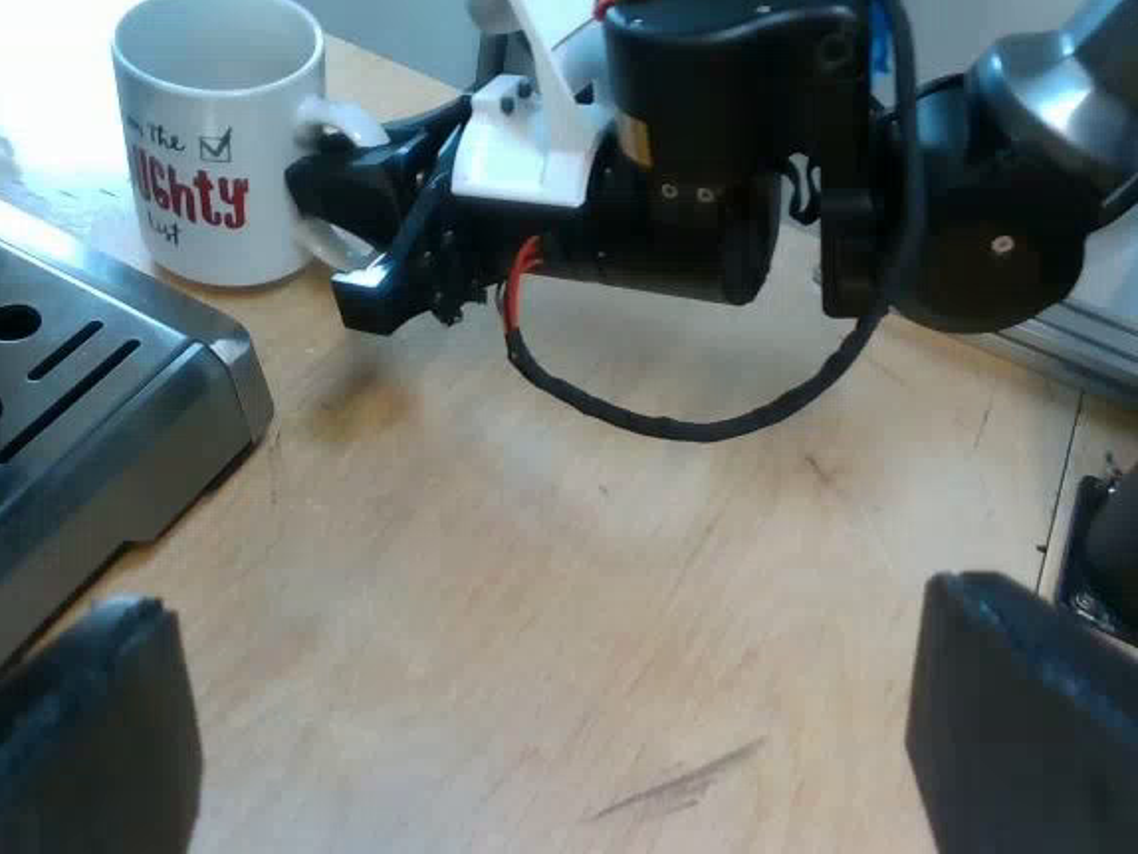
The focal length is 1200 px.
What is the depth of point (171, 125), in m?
0.45
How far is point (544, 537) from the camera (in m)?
0.46
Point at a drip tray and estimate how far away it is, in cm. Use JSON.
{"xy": [60, 399], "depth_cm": 39.1}
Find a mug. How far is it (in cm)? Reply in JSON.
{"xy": [219, 62], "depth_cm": 50.6}
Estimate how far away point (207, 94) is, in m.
0.43
